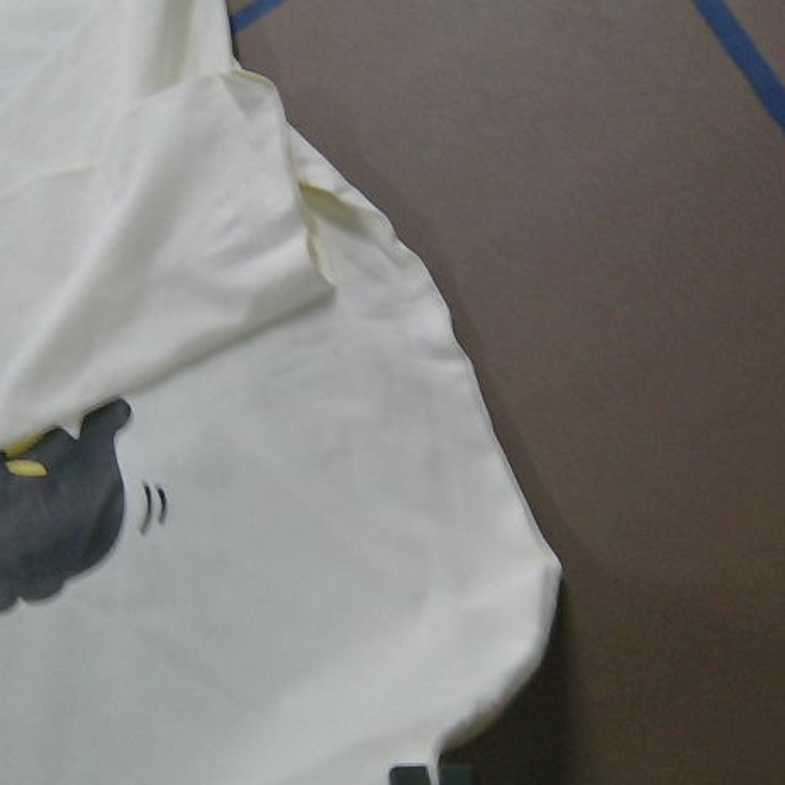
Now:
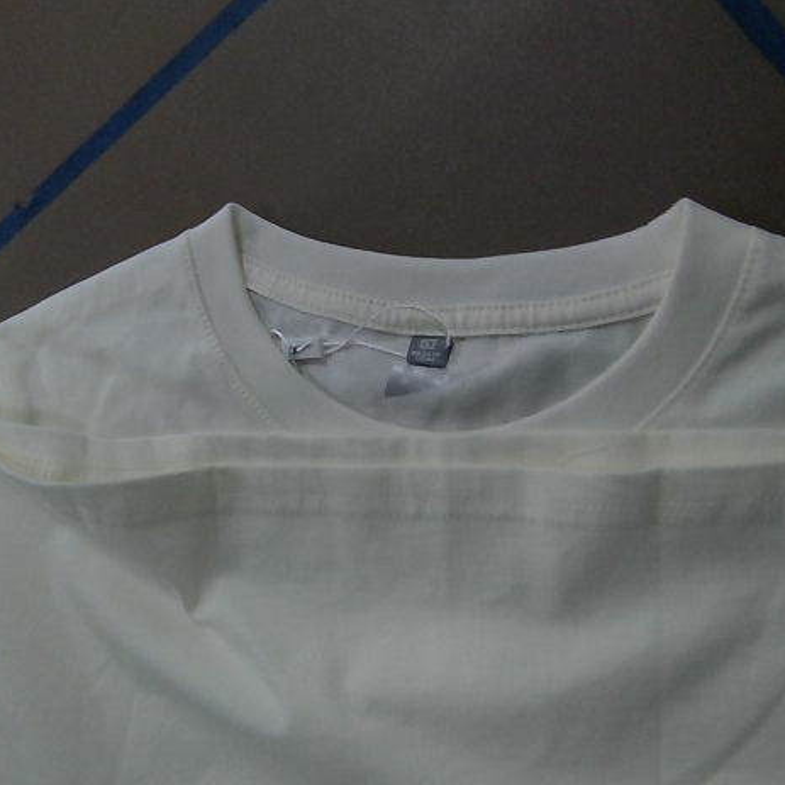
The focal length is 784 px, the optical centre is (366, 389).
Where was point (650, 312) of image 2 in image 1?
moved
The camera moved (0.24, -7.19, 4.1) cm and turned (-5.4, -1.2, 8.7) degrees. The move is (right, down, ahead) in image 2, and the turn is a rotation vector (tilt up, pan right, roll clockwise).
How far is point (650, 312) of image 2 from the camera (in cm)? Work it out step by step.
In image 1: it moved, so can't triangulate
Estimated depth ≈ 25.3 cm
